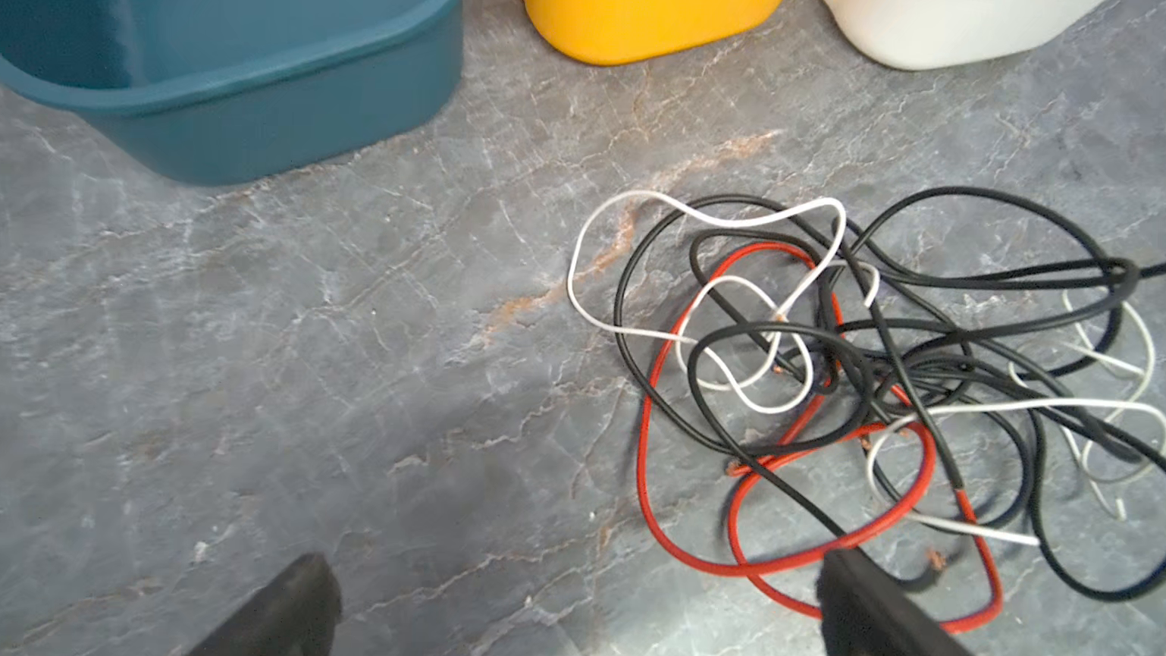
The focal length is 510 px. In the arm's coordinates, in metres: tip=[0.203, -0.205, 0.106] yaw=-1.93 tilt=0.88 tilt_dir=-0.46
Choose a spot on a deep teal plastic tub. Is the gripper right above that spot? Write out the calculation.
Deep teal plastic tub: pixel (220, 0)
Spot straight below the gripper: (531, 561)
Error right in the image: about -0.154 m
Error up in the image: about 0.230 m
Image right, in the arm's axes = (cos(yaw), sin(yaw)) = (cos(-1.93), sin(-1.93)) = (-0.352, -0.936)
Image up, in the arm's axes = (-sin(yaw), cos(yaw)) = (0.936, -0.352)
Move = error right * image right + error up * image up = -0.154 * (-0.352, -0.936) + 0.230 * (0.936, -0.352) = (0.269, 0.063) m
Goal = tip + move = (0.203, -0.205) + (0.269, 0.063) = (0.472, -0.142) m
Distance to move = sqrt(0.269^2 + 0.063^2) = 0.276 m
Lined up (within 0.02 m)? 0.276 >= 0.02, so no
